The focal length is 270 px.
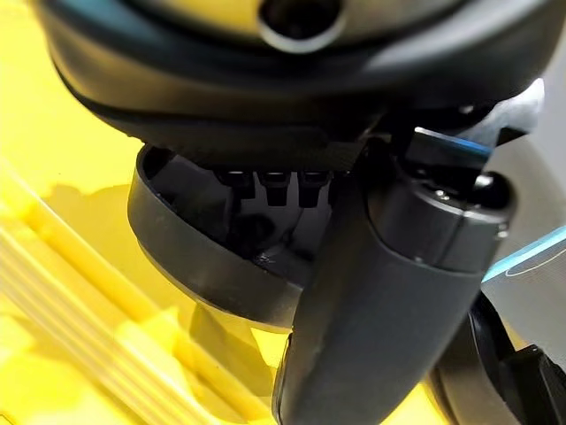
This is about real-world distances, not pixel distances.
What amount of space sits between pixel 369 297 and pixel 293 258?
71 mm

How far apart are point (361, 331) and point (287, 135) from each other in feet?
0.17

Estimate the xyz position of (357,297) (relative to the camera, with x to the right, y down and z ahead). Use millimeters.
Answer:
(16, 19, 69)

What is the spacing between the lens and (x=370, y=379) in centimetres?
7.8

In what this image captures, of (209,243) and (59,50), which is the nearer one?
(59,50)

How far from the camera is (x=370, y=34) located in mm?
43

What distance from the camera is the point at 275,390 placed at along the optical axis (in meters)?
0.11

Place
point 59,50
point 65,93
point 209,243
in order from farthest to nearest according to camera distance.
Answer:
point 65,93 > point 209,243 > point 59,50

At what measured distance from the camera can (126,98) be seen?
0.05 meters

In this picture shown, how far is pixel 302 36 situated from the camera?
4.3 cm

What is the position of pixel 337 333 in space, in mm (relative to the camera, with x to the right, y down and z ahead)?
(11, 30, 75)

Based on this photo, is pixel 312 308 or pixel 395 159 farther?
pixel 312 308

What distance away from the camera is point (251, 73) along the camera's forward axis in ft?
0.15

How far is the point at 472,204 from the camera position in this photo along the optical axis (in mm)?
57

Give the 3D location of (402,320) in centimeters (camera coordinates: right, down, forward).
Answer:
(2.7, 2.4, 6.8)

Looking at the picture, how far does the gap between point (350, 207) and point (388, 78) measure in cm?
3.2

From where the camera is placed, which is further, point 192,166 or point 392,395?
point 192,166

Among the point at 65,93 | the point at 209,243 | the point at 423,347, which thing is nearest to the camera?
the point at 423,347

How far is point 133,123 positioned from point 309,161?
44 millimetres

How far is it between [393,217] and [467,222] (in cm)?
1.4

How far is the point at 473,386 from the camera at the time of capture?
0.21 meters

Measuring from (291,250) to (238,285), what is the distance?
0.03 meters

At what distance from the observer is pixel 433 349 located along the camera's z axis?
7.2 cm
